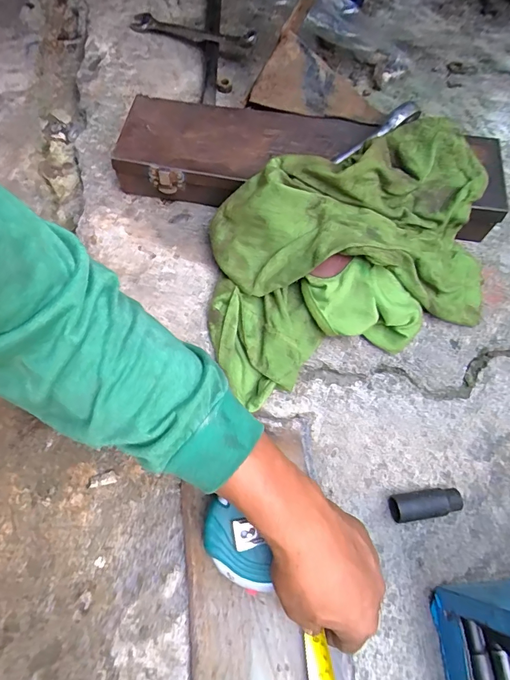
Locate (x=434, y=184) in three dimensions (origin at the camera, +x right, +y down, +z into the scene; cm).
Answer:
(18.4, -16.0, 41.5)

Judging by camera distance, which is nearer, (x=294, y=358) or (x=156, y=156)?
(x=294, y=358)

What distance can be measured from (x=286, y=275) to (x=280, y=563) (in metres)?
0.24

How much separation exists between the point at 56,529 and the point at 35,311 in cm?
24.6

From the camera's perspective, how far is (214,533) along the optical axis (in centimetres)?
33.5

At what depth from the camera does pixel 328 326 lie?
0.39 meters

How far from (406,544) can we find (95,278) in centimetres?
36.6

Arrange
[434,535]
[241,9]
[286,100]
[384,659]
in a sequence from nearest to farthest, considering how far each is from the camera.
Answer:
[384,659]
[434,535]
[286,100]
[241,9]

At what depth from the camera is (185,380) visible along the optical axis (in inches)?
10.90

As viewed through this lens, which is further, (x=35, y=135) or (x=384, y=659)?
(x=35, y=135)

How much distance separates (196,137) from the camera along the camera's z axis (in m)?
0.45

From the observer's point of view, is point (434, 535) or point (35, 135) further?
point (35, 135)

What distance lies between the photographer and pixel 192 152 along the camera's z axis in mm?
436

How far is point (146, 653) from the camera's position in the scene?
35.0 centimetres

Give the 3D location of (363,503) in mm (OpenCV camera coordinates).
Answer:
(107, 161, 400)

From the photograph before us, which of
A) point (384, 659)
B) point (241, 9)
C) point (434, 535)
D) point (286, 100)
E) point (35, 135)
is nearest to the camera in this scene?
point (384, 659)

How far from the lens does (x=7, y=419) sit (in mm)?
416

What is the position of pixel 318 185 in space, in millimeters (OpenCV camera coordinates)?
(58, -143, 374)

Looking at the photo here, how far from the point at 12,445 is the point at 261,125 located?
43.2cm

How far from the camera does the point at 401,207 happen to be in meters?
0.41

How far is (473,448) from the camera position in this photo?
0.43 meters

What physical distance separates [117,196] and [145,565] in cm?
39.4

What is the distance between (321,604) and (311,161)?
1.188 feet
